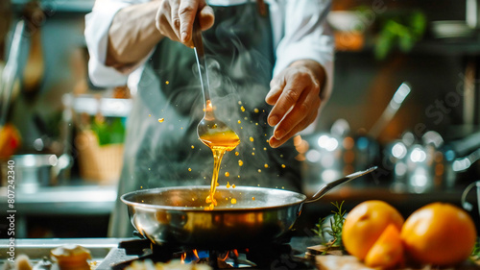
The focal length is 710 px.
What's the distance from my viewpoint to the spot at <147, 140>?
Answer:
About 56.6 inches.
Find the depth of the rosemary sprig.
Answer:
About 39.9 inches.
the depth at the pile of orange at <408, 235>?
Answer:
About 34.8 inches.
